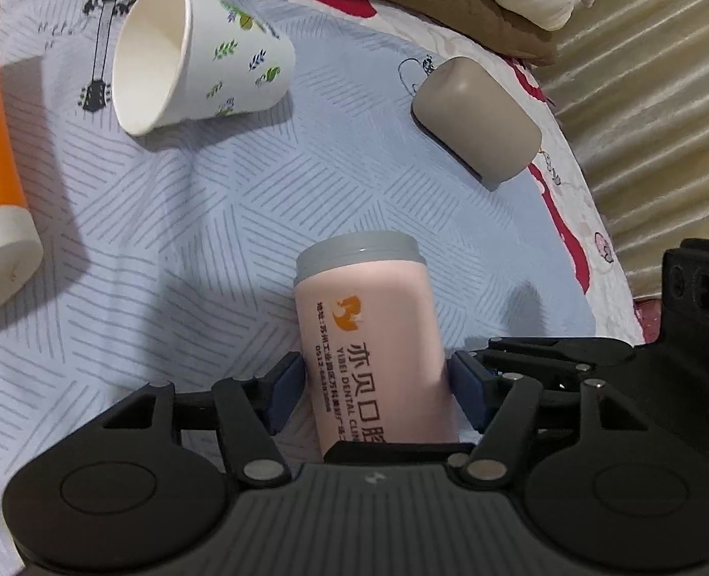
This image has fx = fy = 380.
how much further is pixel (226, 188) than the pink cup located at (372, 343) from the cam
approx. 0.045 m
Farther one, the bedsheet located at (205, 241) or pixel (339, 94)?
pixel (339, 94)
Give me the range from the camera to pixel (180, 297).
approx. 0.150 m
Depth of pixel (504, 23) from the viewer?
approx. 0.514 m
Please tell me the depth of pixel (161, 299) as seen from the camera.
approx. 0.145 m
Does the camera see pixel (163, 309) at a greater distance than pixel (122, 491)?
yes
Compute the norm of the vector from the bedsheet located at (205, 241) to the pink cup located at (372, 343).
approx. 0.092 m
